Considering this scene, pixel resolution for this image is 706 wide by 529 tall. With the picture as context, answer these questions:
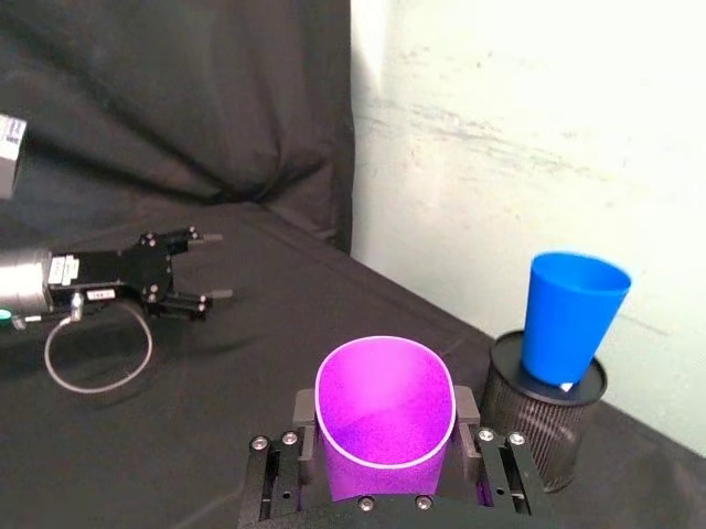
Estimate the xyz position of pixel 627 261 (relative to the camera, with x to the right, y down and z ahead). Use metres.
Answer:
(0.399, -0.005, 0.626)

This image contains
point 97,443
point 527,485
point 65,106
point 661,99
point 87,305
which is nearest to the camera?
point 527,485

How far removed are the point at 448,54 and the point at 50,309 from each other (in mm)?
722

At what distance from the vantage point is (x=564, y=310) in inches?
10.97

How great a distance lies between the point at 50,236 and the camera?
0.725 m

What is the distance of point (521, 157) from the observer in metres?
0.714

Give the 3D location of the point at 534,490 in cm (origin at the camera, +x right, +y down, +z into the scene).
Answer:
(5.1, 6.4, 12.1)

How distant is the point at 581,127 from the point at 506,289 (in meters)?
0.310

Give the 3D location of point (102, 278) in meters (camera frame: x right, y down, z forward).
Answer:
(-0.220, 0.011, 0.380)

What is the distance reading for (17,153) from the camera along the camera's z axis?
277 mm

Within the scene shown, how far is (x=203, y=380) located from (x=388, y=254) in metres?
0.684

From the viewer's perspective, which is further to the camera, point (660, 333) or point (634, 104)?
point (660, 333)

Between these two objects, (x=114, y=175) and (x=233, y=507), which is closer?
(x=233, y=507)

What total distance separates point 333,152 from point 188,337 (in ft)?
1.644

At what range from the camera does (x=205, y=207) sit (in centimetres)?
86.0

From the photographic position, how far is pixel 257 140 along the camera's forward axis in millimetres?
789

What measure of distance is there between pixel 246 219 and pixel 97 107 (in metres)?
0.293

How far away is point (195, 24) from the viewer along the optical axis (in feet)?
2.164

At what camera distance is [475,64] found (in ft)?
2.409

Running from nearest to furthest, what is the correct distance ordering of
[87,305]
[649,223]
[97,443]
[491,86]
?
[97,443]
[87,305]
[649,223]
[491,86]

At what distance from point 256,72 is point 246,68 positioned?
0.056 feet

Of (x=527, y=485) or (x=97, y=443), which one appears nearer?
(x=527, y=485)

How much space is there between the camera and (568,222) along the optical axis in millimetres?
680
